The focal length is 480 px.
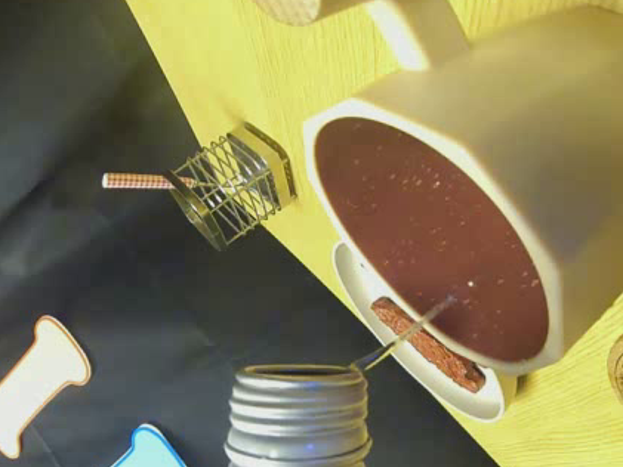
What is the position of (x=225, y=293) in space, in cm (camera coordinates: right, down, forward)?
(-12.9, 10.0, 71.7)

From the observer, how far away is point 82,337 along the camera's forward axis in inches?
28.55

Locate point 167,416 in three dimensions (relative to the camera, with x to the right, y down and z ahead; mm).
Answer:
(-210, 294, 630)

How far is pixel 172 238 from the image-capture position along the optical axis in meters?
0.79

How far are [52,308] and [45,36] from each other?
1.793 ft

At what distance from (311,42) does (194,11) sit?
5.87 inches

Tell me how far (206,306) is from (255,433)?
651mm

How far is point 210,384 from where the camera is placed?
64.4 centimetres

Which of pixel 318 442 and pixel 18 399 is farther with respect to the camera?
pixel 18 399

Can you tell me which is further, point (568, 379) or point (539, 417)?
point (539, 417)

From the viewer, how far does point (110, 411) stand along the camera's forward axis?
25.52 inches

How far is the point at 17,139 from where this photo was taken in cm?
72.9

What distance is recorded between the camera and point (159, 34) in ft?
1.49

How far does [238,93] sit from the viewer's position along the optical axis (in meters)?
0.41

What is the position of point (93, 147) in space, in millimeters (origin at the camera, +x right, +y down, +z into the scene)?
(-388, -206, 828)

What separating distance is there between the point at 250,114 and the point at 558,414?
14.57 inches

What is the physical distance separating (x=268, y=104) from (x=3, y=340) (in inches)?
28.83

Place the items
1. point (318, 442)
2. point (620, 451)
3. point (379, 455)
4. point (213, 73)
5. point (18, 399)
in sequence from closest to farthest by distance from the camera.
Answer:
point (318, 442), point (620, 451), point (213, 73), point (379, 455), point (18, 399)

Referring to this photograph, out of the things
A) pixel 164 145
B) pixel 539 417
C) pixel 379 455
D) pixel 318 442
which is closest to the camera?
pixel 318 442

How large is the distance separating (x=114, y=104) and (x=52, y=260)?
349 millimetres

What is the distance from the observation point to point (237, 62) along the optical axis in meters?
0.36

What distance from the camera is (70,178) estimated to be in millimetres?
842

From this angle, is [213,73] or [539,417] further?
[213,73]
